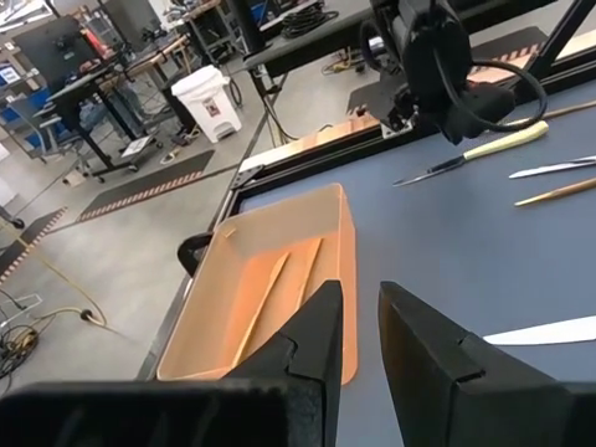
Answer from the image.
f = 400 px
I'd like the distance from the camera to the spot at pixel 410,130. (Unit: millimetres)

641 millimetres

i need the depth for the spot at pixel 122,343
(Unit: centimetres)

207.4 centimetres

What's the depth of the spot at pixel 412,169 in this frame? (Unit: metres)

0.581 metres

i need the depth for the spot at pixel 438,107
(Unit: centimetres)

40.2 centimetres

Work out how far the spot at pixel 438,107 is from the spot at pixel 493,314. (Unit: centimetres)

21.0 centimetres

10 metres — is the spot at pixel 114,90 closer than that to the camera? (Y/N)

Y

